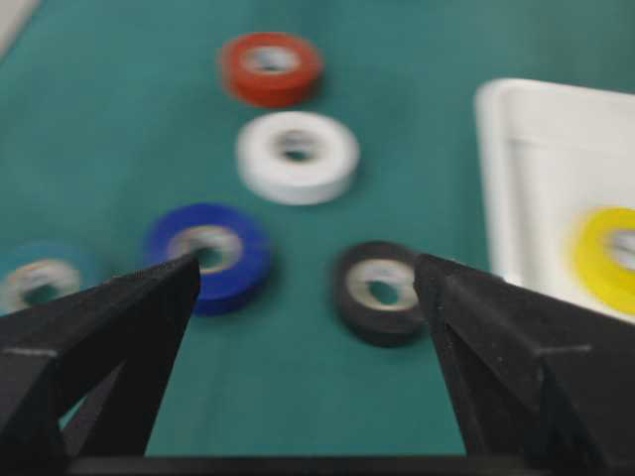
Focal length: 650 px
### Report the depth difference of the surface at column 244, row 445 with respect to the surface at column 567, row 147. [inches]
-6.4 in

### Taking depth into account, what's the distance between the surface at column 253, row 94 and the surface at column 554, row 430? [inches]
17.0 in

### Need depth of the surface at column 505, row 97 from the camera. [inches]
18.5 in

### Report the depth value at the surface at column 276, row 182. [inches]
16.6 in

